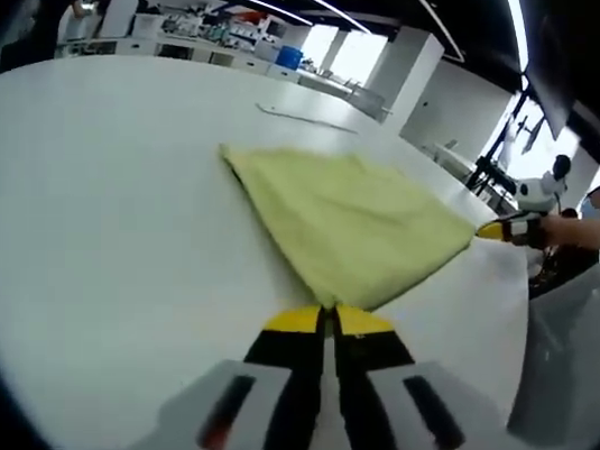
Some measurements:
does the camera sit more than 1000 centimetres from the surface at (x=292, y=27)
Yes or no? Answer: No
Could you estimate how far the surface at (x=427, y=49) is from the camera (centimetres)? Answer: 311.8 centimetres
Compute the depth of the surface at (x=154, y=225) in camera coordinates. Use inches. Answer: 5.5 inches
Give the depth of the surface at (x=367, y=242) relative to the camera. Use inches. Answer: 8.1 inches
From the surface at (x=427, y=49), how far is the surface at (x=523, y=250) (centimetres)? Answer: 468.8 centimetres
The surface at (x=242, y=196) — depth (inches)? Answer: 7.9 inches
